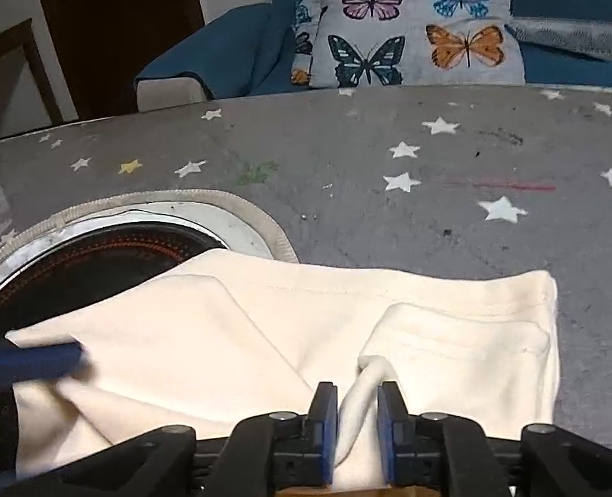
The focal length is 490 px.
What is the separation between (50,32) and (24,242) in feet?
7.336

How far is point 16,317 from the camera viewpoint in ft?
0.984

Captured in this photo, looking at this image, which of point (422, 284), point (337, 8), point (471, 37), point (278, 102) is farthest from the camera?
point (337, 8)

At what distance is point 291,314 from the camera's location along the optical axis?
8.59 inches

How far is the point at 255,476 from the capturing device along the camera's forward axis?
7.2 centimetres

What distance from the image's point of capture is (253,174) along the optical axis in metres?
0.372

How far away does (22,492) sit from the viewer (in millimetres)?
59

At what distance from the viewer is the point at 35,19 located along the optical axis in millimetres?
2005

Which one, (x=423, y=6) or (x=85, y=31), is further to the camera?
(x=85, y=31)

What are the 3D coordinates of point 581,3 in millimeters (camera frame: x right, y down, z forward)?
(905, -854, 1315)

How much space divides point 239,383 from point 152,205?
0.231m

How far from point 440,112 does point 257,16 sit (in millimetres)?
1331

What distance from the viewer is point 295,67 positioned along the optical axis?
1.431 metres

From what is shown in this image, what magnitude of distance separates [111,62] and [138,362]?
8.089 feet

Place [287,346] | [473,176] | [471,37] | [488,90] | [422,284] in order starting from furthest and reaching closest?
[471,37]
[488,90]
[473,176]
[422,284]
[287,346]

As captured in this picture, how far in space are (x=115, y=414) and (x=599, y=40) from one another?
5.816 ft

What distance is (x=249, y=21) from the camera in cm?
147.3

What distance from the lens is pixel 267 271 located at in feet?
0.808

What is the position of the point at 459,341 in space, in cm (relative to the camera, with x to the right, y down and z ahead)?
(6.0, 3.6, 18.4)

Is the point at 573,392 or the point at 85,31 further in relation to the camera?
the point at 85,31

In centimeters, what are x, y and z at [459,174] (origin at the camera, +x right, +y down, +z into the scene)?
(10.5, -5.2, 32.3)

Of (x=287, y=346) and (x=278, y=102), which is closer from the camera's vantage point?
(x=287, y=346)

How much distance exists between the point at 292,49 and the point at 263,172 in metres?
1.410
